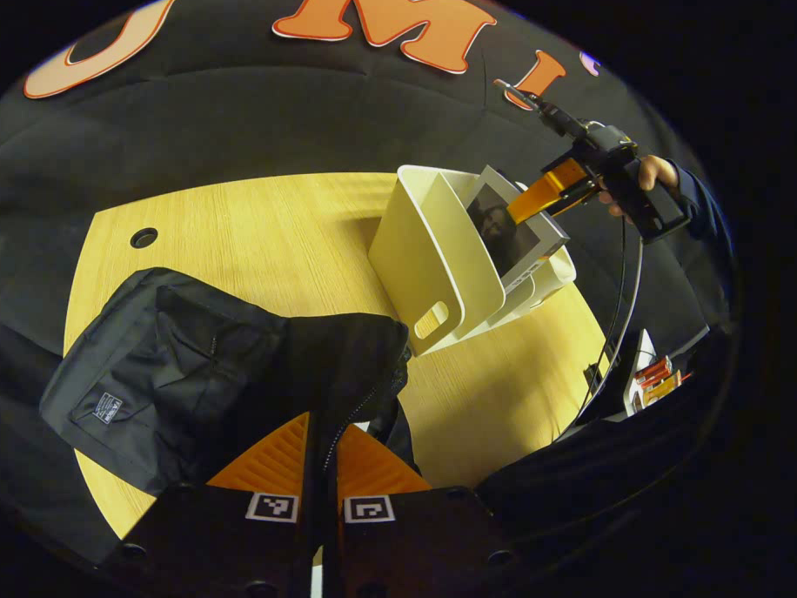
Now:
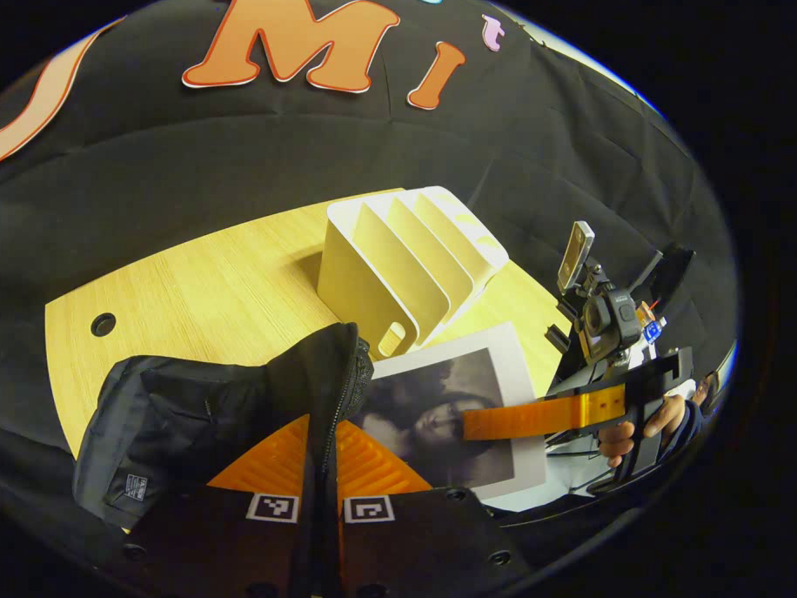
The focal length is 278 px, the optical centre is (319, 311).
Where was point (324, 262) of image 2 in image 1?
[384, 221]
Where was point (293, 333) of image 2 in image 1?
[330, 287]
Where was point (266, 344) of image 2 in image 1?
[299, 290]
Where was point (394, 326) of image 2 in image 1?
[438, 307]
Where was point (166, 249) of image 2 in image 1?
[228, 183]
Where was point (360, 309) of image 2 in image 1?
[408, 276]
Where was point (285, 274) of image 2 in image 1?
[340, 229]
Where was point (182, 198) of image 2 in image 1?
[255, 134]
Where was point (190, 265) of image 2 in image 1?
[248, 201]
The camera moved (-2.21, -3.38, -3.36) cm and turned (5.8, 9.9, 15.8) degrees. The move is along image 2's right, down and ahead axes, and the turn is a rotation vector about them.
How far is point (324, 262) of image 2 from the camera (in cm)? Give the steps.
In image 1: (384, 221)
Lens distortion: too large to triangulate
Depth: about 46.8 cm
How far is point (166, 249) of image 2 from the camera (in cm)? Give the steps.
In image 1: (228, 183)
Lens distortion: too large to triangulate
Depth: about 56.3 cm
